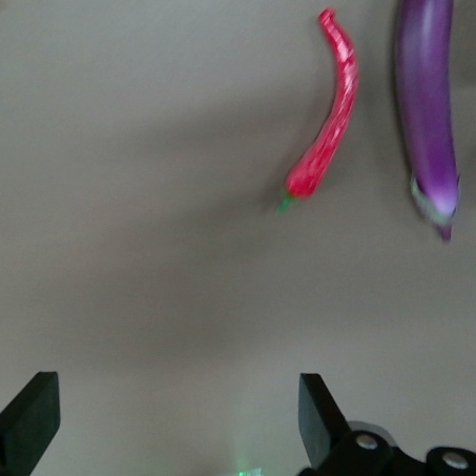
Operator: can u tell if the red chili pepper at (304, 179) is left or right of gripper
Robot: Right, I think.
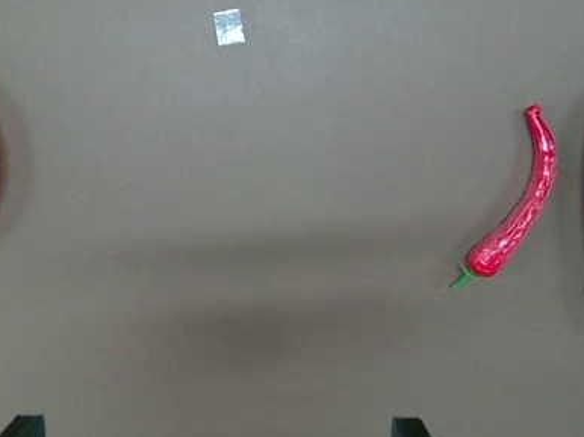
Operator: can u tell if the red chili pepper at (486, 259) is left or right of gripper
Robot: Right, I think.
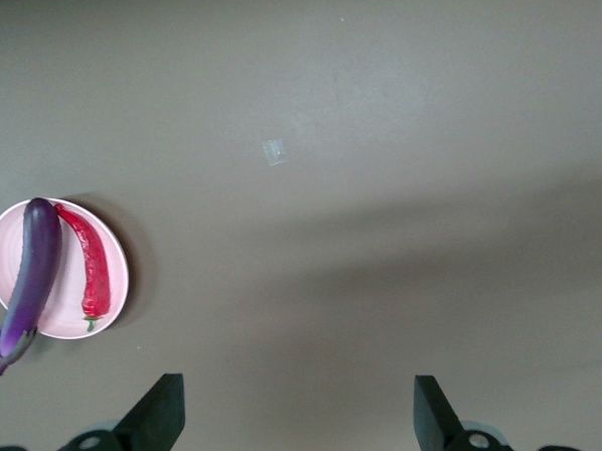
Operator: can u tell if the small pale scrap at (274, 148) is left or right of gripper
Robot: Left, I think.
